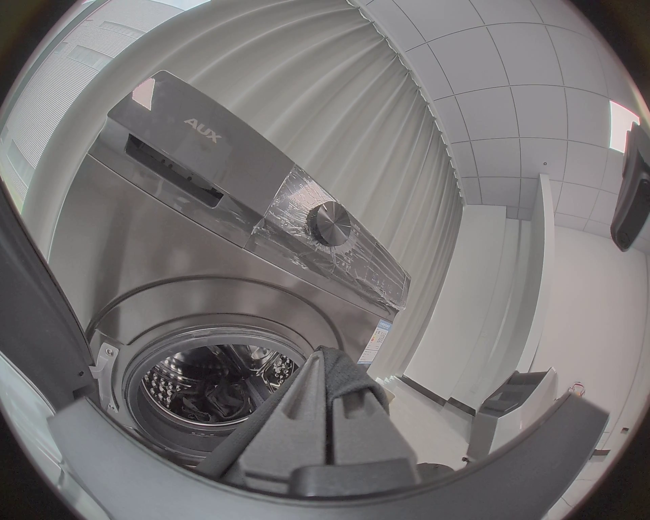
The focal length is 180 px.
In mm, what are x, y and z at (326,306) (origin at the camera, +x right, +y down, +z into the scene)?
(3, 72, 259)

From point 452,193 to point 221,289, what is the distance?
2664 mm

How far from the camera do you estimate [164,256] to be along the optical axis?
13.2 centimetres

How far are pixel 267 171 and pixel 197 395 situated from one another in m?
0.527

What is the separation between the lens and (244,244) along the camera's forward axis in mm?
176

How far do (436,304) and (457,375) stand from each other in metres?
0.953

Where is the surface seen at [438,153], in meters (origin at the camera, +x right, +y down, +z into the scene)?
(1.258, -1.171, 1.548)

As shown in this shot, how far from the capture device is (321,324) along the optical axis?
0.887ft

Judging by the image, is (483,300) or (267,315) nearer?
(267,315)

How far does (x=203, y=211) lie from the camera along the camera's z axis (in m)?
0.146

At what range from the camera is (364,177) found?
3.096 ft

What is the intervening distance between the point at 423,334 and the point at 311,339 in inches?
91.92

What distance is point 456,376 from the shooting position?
1536 millimetres

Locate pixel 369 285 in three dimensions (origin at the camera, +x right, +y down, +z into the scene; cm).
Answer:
(7.5, 4.5, 29.1)

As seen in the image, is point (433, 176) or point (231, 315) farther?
point (433, 176)

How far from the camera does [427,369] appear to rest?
179.0 centimetres

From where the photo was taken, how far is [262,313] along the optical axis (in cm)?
21.6

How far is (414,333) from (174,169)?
231.5cm

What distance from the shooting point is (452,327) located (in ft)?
5.975

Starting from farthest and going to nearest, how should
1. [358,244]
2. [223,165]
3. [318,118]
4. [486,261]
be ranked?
[486,261]
[318,118]
[358,244]
[223,165]

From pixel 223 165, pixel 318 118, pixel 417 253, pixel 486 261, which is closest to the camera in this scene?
pixel 223 165

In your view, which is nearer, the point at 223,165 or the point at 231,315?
the point at 223,165

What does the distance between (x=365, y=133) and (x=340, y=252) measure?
1009 millimetres
